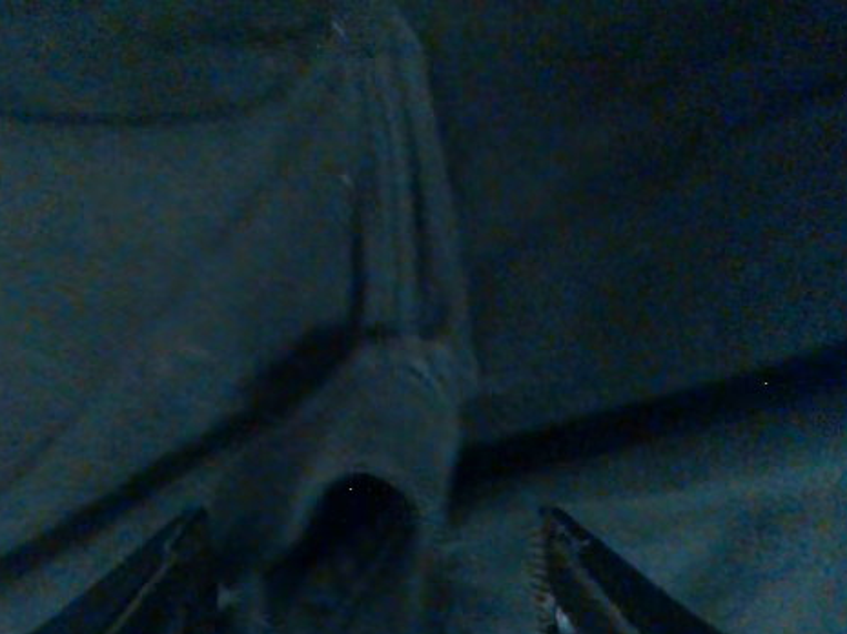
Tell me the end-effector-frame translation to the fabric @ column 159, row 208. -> Left by 4.2 cm, up by 4.2 cm and forward by 4.4 cm
